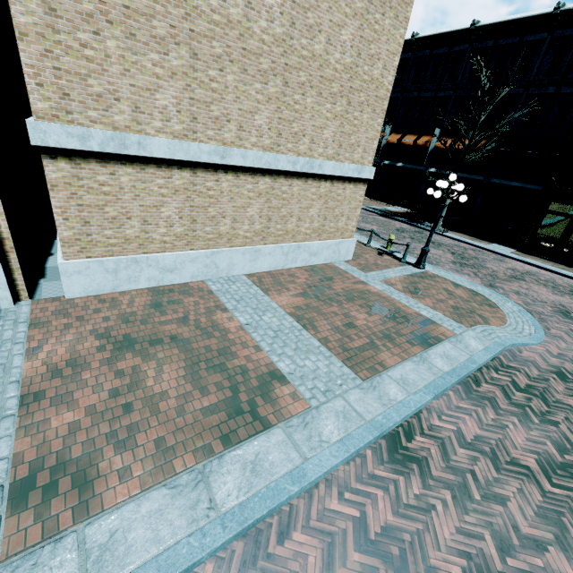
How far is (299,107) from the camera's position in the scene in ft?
25.2

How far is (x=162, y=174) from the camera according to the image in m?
6.53

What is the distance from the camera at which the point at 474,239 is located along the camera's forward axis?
18984mm

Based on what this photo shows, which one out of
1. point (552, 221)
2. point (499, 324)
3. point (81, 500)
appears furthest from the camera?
point (552, 221)

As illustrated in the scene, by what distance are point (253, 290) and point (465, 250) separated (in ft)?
46.5

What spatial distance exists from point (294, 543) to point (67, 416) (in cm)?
339

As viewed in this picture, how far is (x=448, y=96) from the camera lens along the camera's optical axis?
23.4 metres

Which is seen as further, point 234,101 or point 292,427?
point 234,101

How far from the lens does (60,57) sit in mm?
4875

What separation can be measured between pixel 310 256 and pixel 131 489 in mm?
8196

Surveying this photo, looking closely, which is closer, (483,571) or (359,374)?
(483,571)

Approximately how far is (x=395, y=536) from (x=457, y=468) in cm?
157

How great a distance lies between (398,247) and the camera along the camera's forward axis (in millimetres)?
14891

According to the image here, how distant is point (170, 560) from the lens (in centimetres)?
279

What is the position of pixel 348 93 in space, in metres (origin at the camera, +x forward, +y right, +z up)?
(8.35, 1.81, 5.62)

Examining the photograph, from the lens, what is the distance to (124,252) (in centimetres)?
680

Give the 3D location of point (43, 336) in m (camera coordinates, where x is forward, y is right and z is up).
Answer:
(5.30, -4.50, -0.92)

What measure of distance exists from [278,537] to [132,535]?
154 cm

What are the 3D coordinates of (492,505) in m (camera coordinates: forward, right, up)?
(3.86, 2.78, -2.95)

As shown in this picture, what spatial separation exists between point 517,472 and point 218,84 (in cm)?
910

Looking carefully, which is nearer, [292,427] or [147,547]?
[147,547]

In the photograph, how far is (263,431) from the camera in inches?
166

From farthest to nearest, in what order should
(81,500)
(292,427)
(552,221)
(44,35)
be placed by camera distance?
(552,221) → (44,35) → (292,427) → (81,500)
